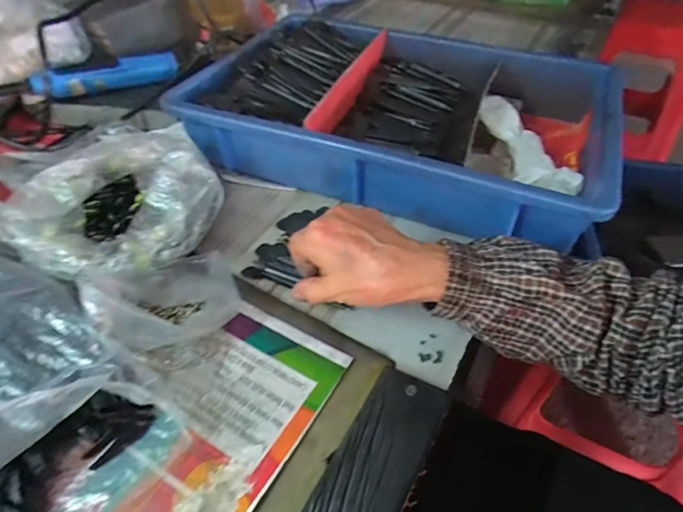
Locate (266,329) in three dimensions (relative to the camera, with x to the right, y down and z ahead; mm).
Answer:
(-60, 58, 359)

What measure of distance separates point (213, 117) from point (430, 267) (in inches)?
11.05

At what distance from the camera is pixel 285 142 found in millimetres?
440

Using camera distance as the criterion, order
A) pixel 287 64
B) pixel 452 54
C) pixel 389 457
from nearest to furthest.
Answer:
pixel 389 457
pixel 287 64
pixel 452 54

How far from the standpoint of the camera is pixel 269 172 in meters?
0.49

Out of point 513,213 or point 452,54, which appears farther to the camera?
point 452,54

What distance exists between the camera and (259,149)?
466 mm

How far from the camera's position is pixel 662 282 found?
1.049 feet

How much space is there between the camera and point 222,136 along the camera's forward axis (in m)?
0.47

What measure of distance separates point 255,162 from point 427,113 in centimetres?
22.6

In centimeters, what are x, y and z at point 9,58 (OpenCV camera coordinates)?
(-39.7, -23.6, 55.0)

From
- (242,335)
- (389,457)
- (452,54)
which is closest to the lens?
(389,457)

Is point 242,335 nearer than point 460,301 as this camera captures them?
No

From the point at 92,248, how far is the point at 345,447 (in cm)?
25.3

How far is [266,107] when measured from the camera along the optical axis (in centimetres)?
50.2

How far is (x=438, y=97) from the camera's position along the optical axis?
583 mm

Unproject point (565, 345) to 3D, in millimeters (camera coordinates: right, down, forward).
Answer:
(153, 61, 305)

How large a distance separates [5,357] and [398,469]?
25.8cm

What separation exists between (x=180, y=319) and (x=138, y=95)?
409 mm

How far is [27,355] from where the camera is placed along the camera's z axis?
0.29 meters

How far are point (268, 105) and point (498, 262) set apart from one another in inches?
12.65

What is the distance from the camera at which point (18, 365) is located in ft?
0.95
